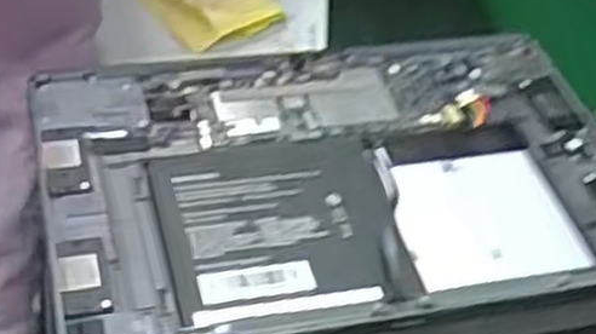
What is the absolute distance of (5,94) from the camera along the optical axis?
0.66m

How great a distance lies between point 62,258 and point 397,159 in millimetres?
152

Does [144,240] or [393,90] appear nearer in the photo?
[144,240]

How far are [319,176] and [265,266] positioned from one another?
5.8 cm

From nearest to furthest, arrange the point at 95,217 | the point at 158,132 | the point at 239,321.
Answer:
the point at 239,321
the point at 95,217
the point at 158,132

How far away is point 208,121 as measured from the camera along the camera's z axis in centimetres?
43.6

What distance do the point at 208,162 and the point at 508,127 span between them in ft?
0.47

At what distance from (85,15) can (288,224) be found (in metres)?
0.41

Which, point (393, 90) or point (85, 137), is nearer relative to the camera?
point (85, 137)

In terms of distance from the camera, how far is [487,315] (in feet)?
1.19

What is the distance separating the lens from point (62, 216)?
1.261 feet

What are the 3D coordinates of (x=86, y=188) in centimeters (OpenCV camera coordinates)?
(-8.8, 0.9, 39.4)

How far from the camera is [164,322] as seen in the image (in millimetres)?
346

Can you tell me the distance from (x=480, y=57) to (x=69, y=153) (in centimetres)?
21.3

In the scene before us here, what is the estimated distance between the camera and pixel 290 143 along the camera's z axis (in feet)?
1.41

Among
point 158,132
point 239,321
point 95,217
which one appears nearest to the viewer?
point 239,321

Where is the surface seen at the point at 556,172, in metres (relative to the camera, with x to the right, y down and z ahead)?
(0.118, 0.003, 0.432)

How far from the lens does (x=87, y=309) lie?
346 millimetres

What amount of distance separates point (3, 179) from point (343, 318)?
0.40m

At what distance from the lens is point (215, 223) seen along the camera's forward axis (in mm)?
384

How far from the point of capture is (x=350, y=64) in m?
0.47

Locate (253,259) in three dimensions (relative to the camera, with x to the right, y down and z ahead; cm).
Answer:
(-1.7, 3.7, 37.2)

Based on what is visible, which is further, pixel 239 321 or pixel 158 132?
pixel 158 132
